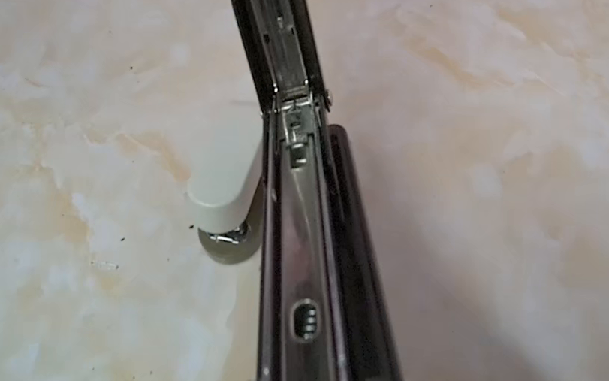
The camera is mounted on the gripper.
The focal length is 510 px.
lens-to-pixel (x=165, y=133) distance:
0.254 m
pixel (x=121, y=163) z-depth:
0.248 m
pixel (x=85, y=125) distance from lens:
0.261 m
